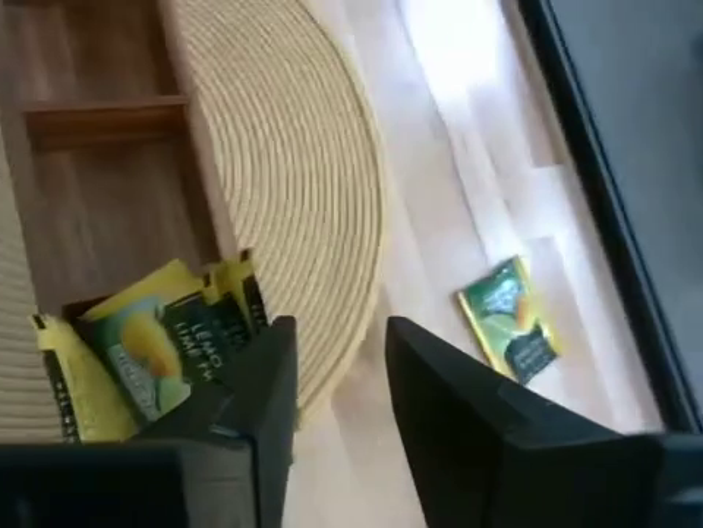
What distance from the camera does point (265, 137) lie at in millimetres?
273

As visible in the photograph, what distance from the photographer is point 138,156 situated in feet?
0.74

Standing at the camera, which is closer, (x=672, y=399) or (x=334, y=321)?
(x=334, y=321)

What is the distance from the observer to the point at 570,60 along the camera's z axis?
414mm

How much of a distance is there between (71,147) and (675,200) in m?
2.43

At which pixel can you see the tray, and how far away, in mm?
(117,147), 221 mm

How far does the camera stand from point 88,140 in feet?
0.68

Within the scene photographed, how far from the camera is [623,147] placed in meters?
2.02

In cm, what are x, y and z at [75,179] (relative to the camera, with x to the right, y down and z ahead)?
(-12.9, -3.9, 21.1)

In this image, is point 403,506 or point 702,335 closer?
point 403,506

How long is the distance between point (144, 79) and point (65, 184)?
0.07 metres

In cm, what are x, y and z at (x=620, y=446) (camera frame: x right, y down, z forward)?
(2.3, 1.6, 4.3)

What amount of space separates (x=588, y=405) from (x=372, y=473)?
18.5 cm

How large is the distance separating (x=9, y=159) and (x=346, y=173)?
18.0cm

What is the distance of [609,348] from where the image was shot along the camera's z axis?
0.39 m

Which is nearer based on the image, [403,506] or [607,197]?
[403,506]

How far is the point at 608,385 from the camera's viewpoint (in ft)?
1.23

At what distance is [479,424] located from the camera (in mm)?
66
